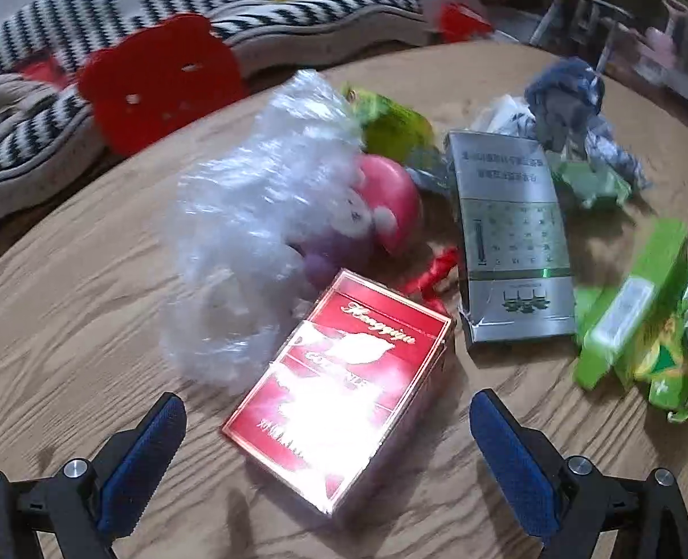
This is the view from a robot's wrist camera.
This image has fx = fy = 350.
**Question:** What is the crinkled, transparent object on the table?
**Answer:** It is a clear plastic bag or wrapper.

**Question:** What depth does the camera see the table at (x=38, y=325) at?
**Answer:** around 18.3 cm

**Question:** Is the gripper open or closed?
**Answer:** It is open.

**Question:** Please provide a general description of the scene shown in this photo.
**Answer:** Several boxes, crumpled wrappers and a clear plastic bag lie on a wooden table, with the two jaws of a gripper visible at the lower edge. Behind the table are a red chair back and a fabric surface with a black and white zigzag pattern.

